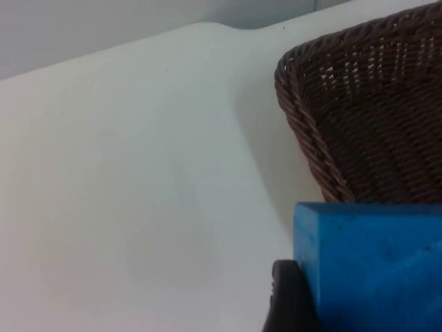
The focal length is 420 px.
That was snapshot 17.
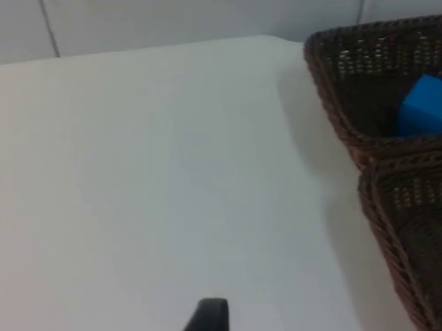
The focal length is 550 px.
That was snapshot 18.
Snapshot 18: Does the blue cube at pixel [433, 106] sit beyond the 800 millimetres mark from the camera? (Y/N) N
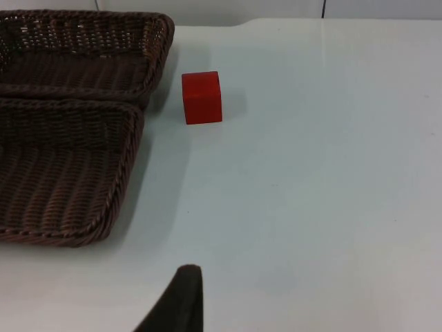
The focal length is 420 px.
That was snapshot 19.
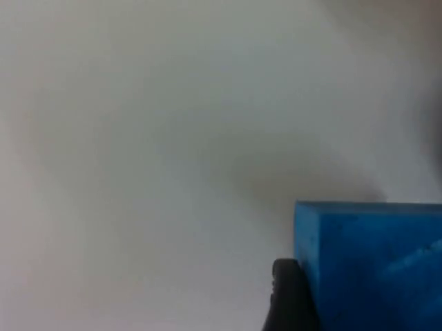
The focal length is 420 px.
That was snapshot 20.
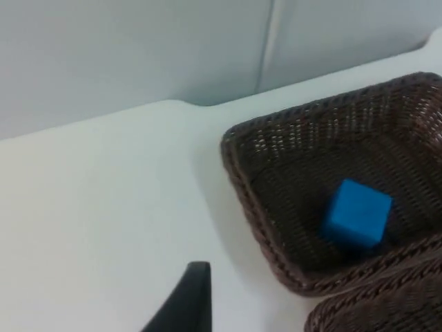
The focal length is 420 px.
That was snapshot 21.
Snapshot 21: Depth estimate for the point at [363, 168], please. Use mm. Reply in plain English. About 496 millimetres from the camera.
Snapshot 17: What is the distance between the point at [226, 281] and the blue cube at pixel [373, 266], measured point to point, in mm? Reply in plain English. Roughly 245 millimetres.
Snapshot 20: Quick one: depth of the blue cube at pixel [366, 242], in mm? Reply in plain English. Roughly 91 millimetres from the viewpoint.
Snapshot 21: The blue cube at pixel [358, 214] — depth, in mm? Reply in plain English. Depth: 407 millimetres.
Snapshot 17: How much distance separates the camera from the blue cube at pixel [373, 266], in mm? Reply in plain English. Close to 90 millimetres.
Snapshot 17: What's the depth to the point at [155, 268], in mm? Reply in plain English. It's 330 millimetres away.
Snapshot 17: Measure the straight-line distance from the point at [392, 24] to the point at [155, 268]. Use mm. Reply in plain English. Estimated: 264 millimetres.
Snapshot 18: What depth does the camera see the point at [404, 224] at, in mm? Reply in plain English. The camera is 490 millimetres from the point at [404, 224].
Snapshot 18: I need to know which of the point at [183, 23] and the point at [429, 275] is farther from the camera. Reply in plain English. The point at [183, 23] is further.
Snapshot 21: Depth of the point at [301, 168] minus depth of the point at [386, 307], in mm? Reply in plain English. Roughly 93 millimetres farther from the camera.
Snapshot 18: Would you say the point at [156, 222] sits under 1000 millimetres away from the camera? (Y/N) Y
